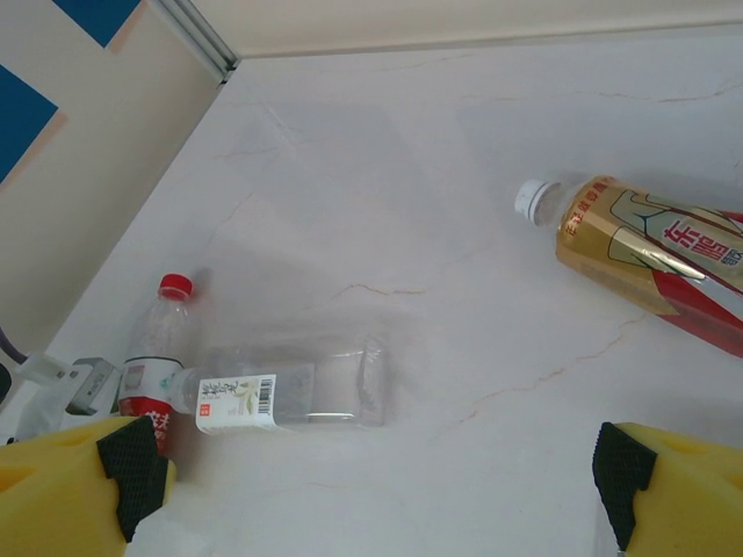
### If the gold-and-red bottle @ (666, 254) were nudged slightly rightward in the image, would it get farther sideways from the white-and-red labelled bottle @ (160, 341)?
yes

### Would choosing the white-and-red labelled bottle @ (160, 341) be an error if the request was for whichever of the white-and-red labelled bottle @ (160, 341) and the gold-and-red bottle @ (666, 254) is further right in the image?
yes

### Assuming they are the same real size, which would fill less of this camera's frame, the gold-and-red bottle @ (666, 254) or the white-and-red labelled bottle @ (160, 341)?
the white-and-red labelled bottle

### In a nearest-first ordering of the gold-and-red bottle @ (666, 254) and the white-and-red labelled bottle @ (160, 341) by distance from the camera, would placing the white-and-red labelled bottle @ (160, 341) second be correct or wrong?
correct

